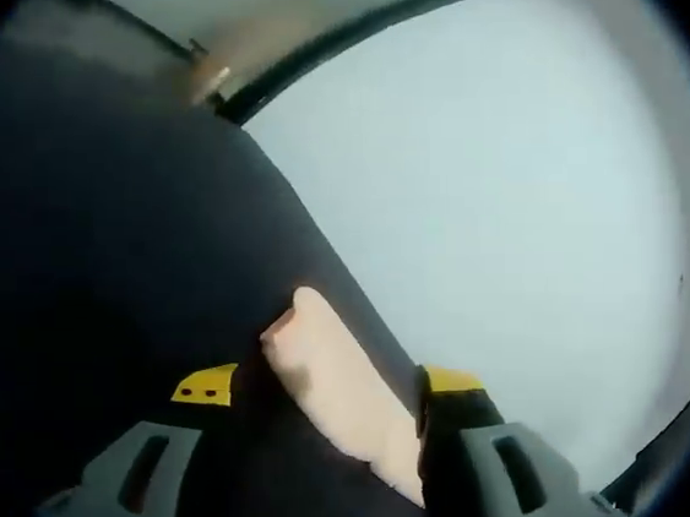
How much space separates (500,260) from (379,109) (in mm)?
499

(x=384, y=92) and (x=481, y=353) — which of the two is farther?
(x=481, y=353)

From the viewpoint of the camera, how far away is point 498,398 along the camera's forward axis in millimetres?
711

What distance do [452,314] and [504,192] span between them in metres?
0.354

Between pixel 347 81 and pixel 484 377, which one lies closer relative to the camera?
pixel 347 81

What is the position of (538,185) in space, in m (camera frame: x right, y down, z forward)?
(0.544, -0.200, 0.555)

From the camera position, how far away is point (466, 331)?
26.07 inches

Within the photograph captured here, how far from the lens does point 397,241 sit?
62.3 cm

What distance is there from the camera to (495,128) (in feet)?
1.749

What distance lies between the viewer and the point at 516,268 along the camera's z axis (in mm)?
612

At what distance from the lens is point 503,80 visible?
494 mm

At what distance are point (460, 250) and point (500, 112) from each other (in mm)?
401

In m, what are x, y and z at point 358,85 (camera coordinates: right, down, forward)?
(0.037, -0.426, 0.536)

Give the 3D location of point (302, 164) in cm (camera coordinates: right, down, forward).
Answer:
(-10.3, -22.7, 59.5)

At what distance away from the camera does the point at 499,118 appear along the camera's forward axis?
1.723 ft

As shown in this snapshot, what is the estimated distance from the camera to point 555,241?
0.584 m

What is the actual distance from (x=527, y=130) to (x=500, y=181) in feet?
0.633

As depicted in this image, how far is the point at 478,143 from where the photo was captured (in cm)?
54.9

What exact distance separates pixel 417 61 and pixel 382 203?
0.400m

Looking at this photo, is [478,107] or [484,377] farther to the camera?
[484,377]

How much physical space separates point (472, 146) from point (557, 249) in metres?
0.408
